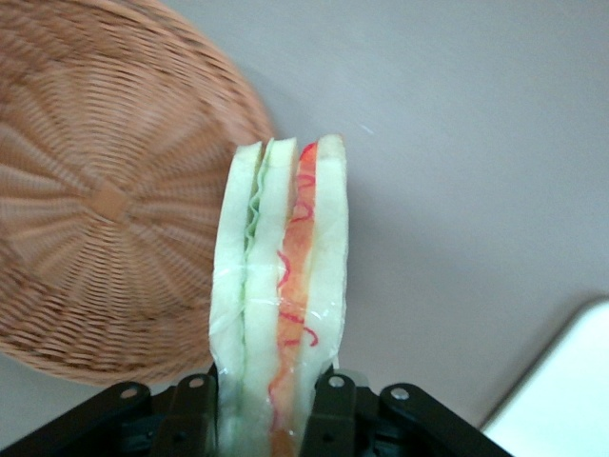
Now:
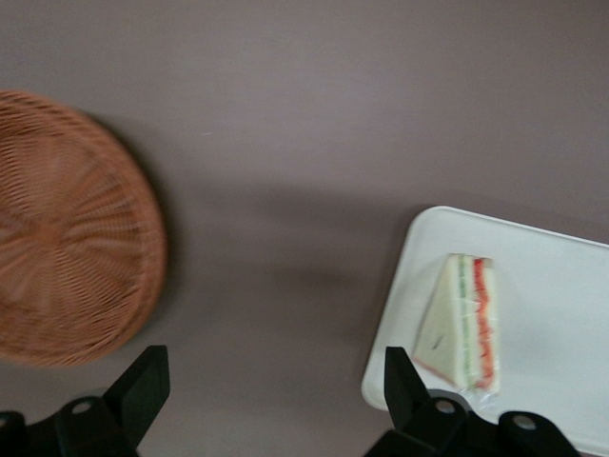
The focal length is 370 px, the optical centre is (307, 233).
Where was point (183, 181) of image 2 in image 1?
hidden
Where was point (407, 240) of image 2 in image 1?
[569, 332]
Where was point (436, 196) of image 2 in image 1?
out of view
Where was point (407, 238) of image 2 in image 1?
[570, 330]
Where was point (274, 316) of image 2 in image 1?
[368, 378]
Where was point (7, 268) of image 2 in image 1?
[38, 232]
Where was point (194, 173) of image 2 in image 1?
hidden
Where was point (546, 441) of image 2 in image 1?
on the gripper
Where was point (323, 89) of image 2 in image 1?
[539, 119]
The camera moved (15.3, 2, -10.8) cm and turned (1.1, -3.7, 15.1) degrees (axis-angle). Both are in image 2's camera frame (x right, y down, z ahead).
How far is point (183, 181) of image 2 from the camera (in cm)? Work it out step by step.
Match in image 1: hidden, so can't triangulate
Depth ≈ 41.0 cm
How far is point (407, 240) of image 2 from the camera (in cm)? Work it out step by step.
Match in image 1: (569, 332)
Lens distortion: small
With the camera's turn undone = (569, 332) rotated by (-1.1, 3.7, -15.1) degrees = (627, 266)
Parallax in x = 627 - 407 = 220 px
Pixels from centre = 627 - 307 = 320 px
Depth = (focal length * move right - pixels from centre * move ahead) / parallax = (370 * 15.3 - 320 * (-10.8)) / 220 = (5661 - (-3456)) / 220 = 9117 / 220 = 41.4 cm
